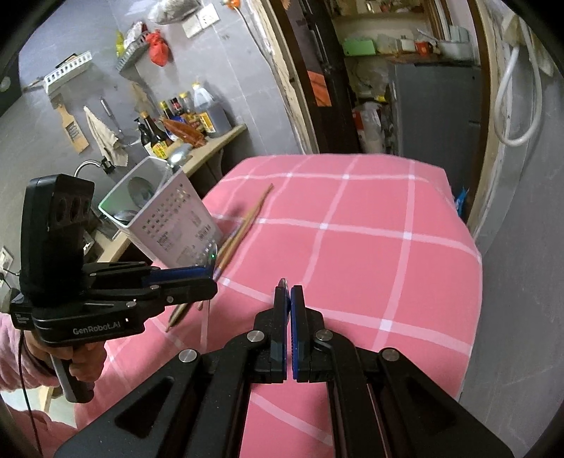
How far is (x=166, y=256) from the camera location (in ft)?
0.837

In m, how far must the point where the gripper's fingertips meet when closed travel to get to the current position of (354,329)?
0.084

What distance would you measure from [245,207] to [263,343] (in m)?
0.305

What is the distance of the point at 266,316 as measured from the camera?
0.311 feet

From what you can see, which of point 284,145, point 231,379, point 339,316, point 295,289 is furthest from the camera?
point 284,145

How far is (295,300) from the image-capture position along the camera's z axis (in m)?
0.106

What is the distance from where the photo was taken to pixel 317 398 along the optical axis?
14.0 centimetres

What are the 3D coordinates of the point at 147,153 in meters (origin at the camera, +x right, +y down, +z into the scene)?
(-0.682, -0.418, 0.878)

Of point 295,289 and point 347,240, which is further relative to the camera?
point 347,240

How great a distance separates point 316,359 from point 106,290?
0.441 feet

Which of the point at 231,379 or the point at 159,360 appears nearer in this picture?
the point at 231,379

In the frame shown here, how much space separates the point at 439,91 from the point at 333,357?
106.8cm

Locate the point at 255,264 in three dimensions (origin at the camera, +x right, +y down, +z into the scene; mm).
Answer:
(-35, 36, 275)

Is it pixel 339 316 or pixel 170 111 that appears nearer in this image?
pixel 339 316

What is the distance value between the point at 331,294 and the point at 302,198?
15.9 centimetres

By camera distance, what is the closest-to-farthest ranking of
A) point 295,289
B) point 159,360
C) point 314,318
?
point 314,318, point 295,289, point 159,360

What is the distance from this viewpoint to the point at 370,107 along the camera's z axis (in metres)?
1.274

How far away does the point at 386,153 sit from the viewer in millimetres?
1489

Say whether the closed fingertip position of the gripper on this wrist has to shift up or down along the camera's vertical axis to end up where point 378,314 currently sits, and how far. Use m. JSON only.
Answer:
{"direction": "down", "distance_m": 0.031}

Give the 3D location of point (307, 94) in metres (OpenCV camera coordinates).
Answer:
(0.091, -0.521, 0.668)

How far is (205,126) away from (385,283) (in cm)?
84.8

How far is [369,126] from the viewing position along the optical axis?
1327 mm

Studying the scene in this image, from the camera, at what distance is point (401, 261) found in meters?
0.192

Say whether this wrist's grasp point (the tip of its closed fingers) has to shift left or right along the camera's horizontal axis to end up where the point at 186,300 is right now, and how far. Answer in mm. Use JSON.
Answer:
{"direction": "left", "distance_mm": 70}

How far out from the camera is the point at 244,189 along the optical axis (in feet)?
1.306

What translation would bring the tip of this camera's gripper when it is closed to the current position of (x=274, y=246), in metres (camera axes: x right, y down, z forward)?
(-0.012, -0.024, 0.151)

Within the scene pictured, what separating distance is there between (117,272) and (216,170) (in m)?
0.818
